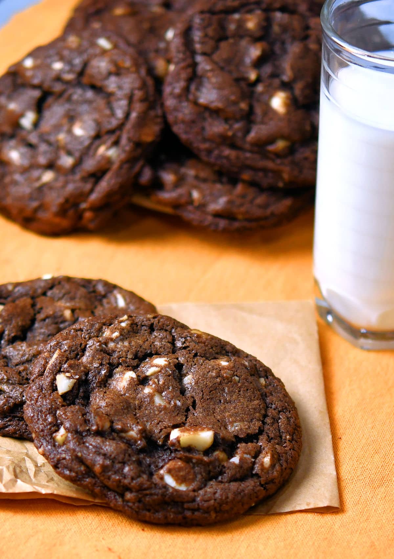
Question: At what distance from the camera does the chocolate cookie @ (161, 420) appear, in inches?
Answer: 11.4 in

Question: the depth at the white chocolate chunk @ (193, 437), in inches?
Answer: 11.2 in

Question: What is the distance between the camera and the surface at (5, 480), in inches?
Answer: 11.6 in

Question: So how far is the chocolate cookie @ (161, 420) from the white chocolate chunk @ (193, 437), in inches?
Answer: 0.5 in

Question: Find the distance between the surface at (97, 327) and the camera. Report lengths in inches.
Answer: 12.2 in

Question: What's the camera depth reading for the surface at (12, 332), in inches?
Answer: 12.8 in

